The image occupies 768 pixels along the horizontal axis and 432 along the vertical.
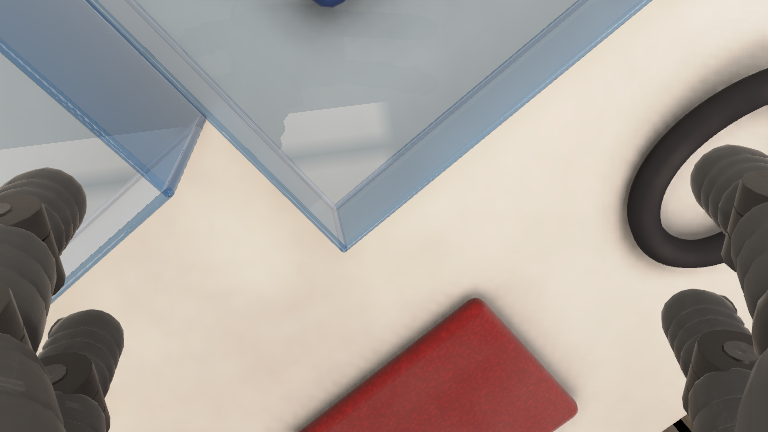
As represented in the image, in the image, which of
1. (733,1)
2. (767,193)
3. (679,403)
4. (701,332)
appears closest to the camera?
(767,193)

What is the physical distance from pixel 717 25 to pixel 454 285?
0.176 meters

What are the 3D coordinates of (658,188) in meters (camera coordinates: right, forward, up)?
(0.134, 0.282, 0.013)

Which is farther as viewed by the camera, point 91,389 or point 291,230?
point 291,230

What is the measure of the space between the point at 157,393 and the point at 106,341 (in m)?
0.186

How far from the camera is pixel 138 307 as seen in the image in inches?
10.98

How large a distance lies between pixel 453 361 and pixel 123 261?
17.2 cm

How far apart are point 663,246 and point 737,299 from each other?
3.43 inches

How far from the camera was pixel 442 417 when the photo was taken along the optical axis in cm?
32.3

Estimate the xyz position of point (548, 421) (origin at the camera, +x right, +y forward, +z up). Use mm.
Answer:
(96, 338, -120)

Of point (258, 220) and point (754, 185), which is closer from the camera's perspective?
point (754, 185)

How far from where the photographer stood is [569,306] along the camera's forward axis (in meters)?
0.323

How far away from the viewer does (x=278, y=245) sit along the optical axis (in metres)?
0.278

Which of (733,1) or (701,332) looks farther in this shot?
(733,1)

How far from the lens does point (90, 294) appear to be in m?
0.272

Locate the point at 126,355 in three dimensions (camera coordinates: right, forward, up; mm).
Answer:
(-128, 288, -69)

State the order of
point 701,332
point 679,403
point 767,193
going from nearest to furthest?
point 767,193, point 701,332, point 679,403

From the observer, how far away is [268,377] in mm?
308

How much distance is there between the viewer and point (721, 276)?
33.2 centimetres

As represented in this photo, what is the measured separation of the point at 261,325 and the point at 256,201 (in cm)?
6.8

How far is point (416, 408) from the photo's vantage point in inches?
12.48

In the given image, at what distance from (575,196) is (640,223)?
35mm

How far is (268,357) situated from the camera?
0.994 ft
